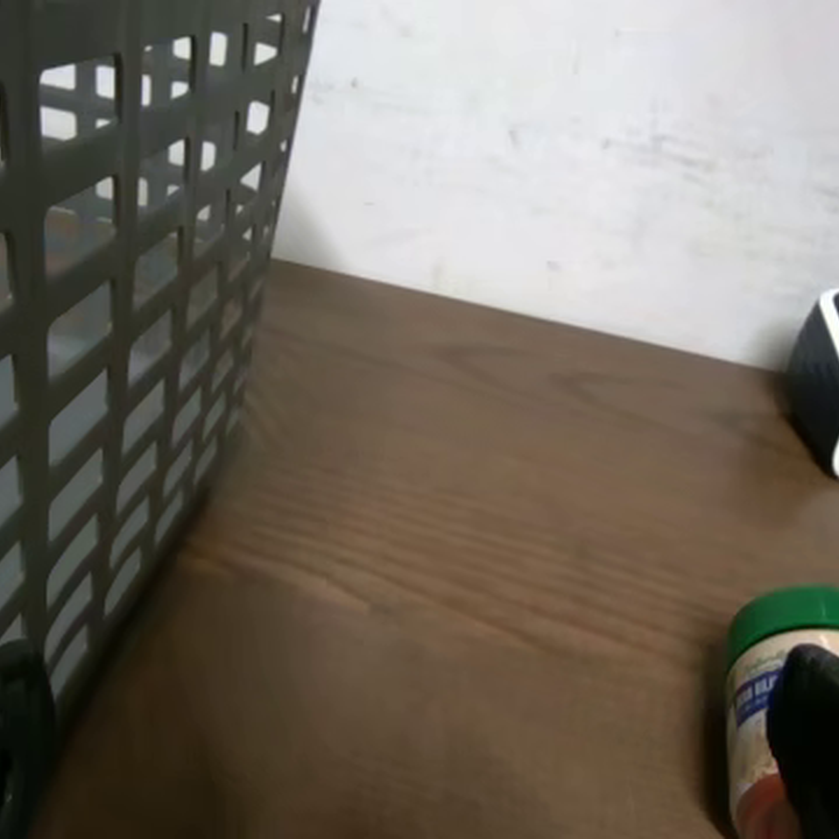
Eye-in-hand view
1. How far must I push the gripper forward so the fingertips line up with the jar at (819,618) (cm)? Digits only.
14
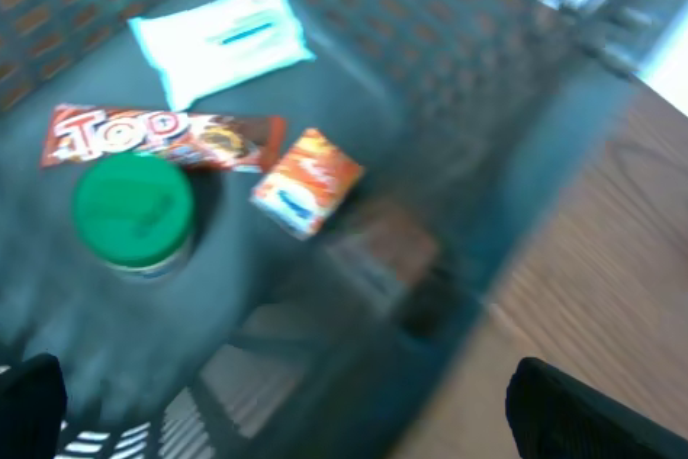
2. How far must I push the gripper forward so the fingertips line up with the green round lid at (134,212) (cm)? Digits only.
17
